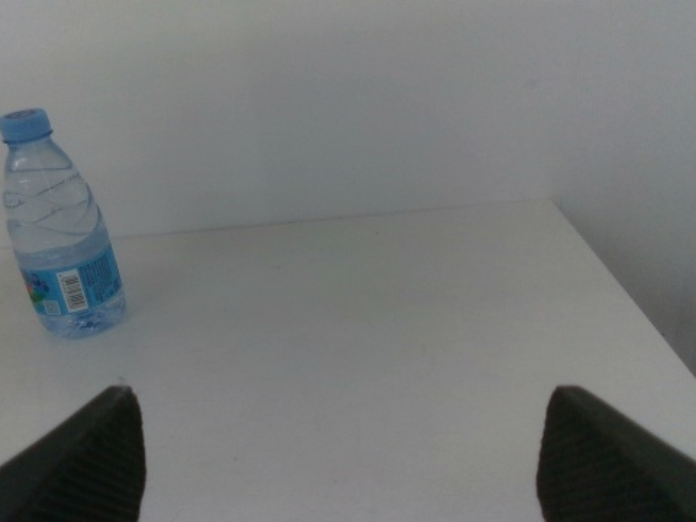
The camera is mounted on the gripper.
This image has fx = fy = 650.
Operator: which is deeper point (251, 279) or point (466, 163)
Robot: point (466, 163)
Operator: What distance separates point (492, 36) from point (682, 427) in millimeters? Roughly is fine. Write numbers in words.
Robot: three hundred sixty-one millimetres
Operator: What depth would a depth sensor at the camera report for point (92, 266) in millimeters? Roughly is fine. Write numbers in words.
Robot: four hundred seventy-one millimetres
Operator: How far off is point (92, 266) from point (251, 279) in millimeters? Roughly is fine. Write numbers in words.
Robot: one hundred thirty-four millimetres
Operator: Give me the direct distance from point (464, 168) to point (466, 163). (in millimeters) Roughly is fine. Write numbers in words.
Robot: six millimetres
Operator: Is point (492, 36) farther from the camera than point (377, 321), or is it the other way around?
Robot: point (492, 36)
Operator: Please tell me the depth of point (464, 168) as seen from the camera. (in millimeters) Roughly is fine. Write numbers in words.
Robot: six hundred forty millimetres
